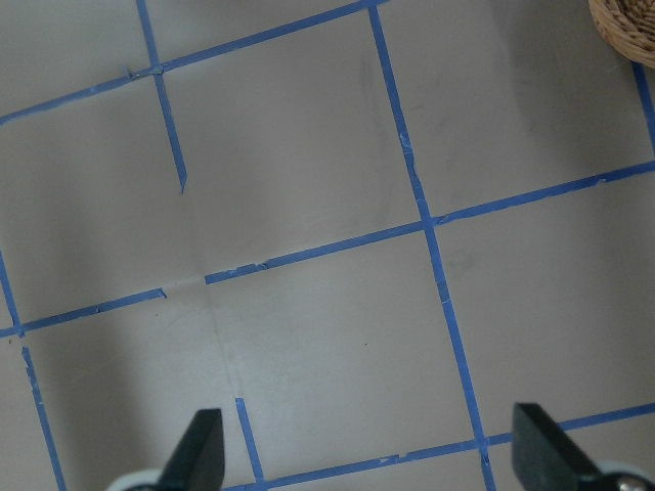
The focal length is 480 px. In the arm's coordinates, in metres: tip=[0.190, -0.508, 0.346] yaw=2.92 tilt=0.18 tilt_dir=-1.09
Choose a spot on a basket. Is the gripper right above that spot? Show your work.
Basket: pixel (624, 20)
Going straight down, the gripper lands at: (380, 306)
Error right in the picture ~ 0.216 m
Error up in the picture ~ 0.248 m
Picture right, in the arm's axes = (cos(yaw), sin(yaw)) = (cos(2.92), sin(2.92)) = (-0.976, 0.220)
Picture up, in the arm's axes = (-sin(yaw), cos(yaw)) = (-0.220, -0.976)
Move = error right * picture right + error up * picture up = 0.216 * (-0.976, 0.220) + 0.248 * (-0.220, -0.976) = (-0.265, -0.195) m
Target = tip + move = (0.190, -0.508) + (-0.265, -0.195) = (-0.075, -0.703) m
Length of the move = sqrt((-0.265)**2 + (-0.195)**2) = 0.329 m
Lined up (within 0.02 m)? 0.329 >= 0.02, so no
